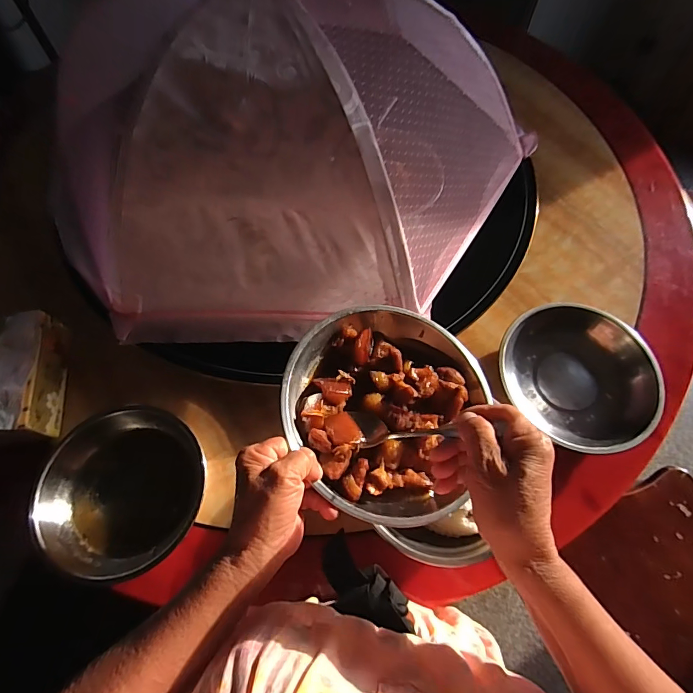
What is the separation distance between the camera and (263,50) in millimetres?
428

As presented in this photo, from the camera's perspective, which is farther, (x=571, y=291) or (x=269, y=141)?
(x=571, y=291)

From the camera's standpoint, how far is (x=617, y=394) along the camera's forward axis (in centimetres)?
55.1

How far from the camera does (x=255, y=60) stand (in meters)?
0.427

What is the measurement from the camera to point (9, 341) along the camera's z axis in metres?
0.516

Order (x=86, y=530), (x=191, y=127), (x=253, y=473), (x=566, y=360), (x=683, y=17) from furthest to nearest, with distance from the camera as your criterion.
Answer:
1. (x=683, y=17)
2. (x=566, y=360)
3. (x=86, y=530)
4. (x=191, y=127)
5. (x=253, y=473)

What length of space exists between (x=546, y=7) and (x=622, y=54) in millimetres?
385

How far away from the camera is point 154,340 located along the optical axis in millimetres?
538

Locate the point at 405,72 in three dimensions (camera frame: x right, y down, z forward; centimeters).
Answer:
(10.2, -47.4, 71.0)

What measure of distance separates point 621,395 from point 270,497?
1.607 feet

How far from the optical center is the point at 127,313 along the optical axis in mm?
546

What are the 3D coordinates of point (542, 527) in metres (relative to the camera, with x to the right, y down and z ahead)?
(0.124, 0.115, 0.261)

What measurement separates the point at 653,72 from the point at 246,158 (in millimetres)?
2141

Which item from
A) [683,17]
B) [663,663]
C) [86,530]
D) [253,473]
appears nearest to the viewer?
[253,473]

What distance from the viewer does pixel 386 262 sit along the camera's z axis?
0.505m

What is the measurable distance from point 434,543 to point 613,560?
53.8 cm

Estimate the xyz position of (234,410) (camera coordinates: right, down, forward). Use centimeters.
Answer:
(-15.3, 8.6, 55.8)

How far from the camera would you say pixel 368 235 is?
0.487 metres

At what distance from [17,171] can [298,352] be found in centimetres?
64.5

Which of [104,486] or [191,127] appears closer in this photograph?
[191,127]

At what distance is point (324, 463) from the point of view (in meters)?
0.358

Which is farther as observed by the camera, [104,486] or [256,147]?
[104,486]

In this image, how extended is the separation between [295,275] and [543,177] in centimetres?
51.1
